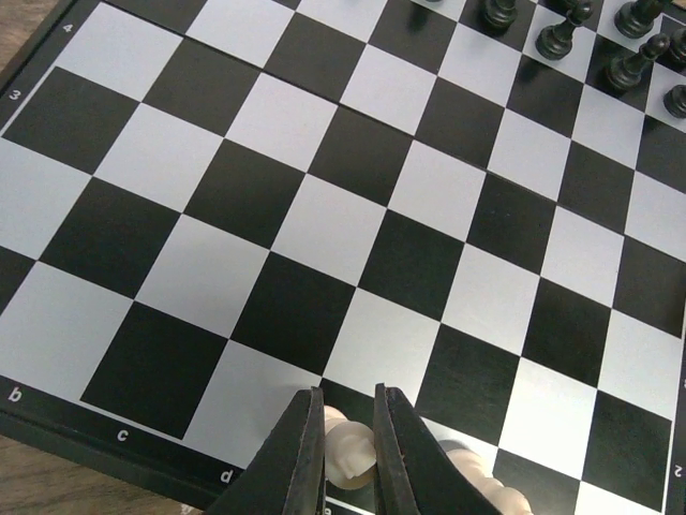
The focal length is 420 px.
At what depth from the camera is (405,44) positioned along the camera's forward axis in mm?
174

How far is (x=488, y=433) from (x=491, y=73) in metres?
0.144

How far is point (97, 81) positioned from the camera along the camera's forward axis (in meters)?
0.146

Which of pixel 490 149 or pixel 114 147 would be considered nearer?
pixel 114 147

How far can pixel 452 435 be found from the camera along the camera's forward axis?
13.6 cm

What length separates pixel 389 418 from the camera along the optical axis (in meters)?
0.075

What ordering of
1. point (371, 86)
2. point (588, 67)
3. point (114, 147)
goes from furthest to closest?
point (588, 67)
point (371, 86)
point (114, 147)

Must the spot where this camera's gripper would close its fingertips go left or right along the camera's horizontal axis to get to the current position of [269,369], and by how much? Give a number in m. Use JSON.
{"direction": "left", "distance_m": 0.025}

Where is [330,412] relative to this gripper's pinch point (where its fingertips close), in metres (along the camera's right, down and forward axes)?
(-0.005, 0.008, 0.023)

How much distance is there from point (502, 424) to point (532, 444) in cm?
1.2

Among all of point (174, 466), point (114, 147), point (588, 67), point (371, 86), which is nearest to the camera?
point (174, 466)

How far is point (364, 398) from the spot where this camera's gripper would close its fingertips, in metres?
0.040

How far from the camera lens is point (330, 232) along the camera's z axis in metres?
0.146

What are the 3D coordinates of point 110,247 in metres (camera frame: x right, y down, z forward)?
(-0.075, -0.004, 0.132)

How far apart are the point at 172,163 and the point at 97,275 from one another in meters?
0.044

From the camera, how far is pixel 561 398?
146 mm

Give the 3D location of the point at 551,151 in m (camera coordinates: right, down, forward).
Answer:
(0.085, -0.045, 0.173)

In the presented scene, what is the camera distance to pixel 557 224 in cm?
16.4

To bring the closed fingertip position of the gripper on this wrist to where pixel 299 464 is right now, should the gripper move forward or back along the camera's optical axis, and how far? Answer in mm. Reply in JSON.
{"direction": "back", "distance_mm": 34}

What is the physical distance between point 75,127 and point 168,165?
34 mm

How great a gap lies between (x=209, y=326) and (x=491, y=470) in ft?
0.333

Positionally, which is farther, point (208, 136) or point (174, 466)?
point (208, 136)

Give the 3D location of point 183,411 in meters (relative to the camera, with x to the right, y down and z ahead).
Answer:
(-0.048, 0.044, 0.124)

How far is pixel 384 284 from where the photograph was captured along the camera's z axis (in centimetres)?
14.5

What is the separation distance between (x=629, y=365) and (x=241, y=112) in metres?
0.171

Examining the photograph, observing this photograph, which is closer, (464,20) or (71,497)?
(71,497)

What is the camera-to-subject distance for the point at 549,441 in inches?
5.57
